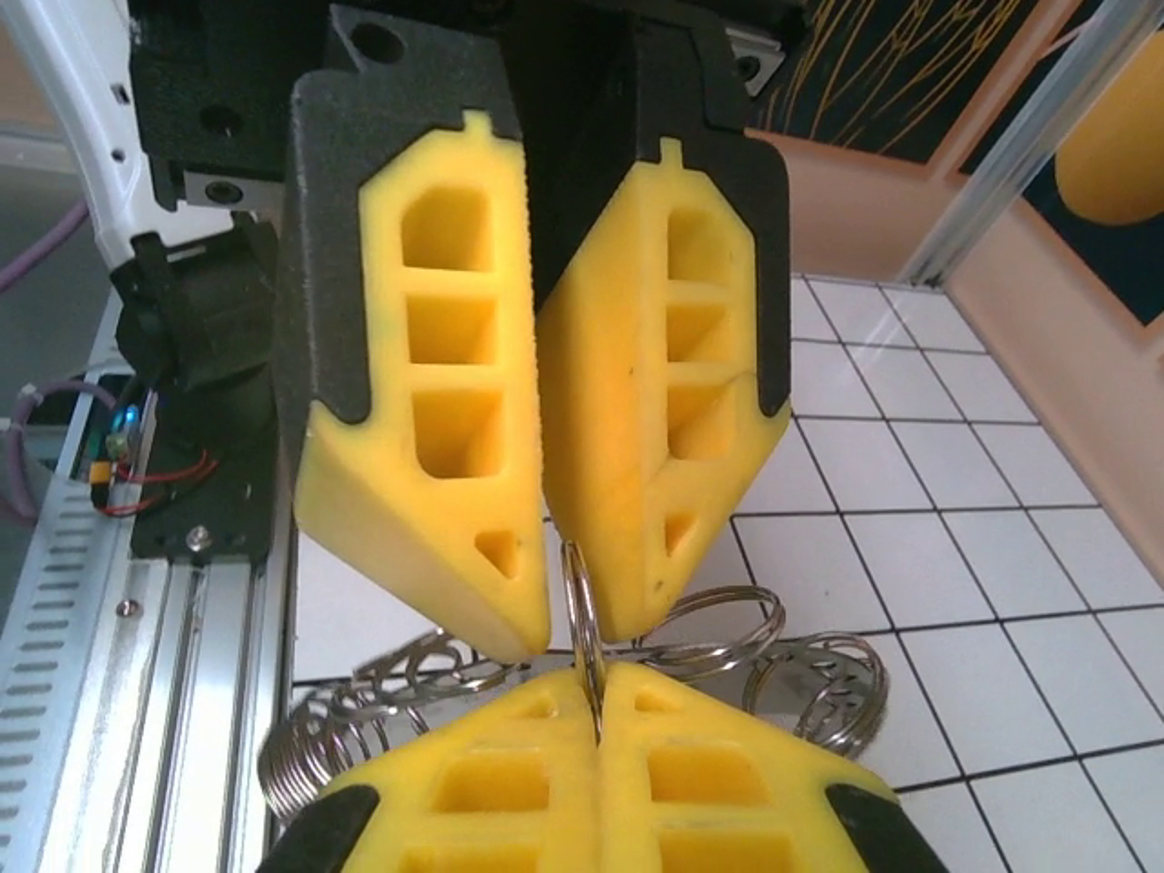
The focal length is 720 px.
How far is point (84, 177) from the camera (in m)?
0.33
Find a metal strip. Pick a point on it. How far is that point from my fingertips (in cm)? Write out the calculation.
Where the fingertips would meet: at (597, 709), depth ≈ 9.3 cm
Metal strip: at (972, 210), depth ≈ 83.1 cm
Ahead = object depth - fingertip depth = 83.1 - 9.3 = 73.8 cm
Right of the fingertips ≈ 45.4 cm
Down from the fingertips ≈ -30.7 cm
Straight-line distance = sqrt(ahead^2 + right^2 + down^2) = sqrt(73.8^2 + 45.4^2 + (-30.7)^2) = 91.9 cm
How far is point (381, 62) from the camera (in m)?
0.08
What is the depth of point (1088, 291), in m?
0.73
